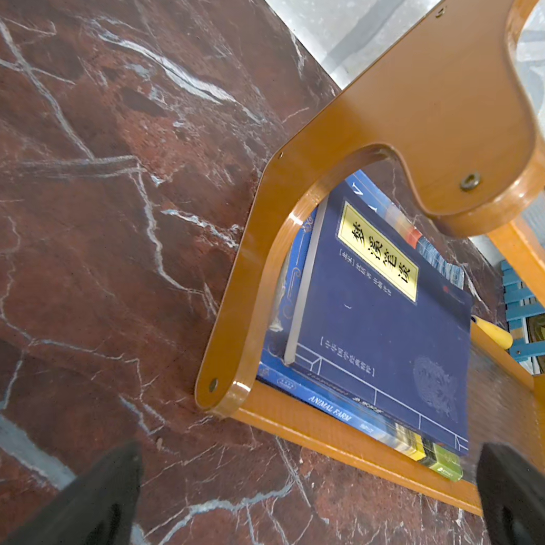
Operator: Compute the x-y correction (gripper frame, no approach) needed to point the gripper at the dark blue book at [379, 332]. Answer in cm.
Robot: 4.8 right and 5.8 down
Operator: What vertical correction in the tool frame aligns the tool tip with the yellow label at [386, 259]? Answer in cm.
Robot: 3.1 down
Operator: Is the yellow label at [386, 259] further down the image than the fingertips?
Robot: No.
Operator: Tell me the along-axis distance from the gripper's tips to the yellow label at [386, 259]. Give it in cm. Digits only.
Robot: 17.8
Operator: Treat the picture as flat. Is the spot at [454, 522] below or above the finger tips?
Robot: Below.
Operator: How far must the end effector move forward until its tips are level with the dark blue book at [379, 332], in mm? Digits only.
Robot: 131
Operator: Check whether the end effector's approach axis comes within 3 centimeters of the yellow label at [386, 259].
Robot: No.
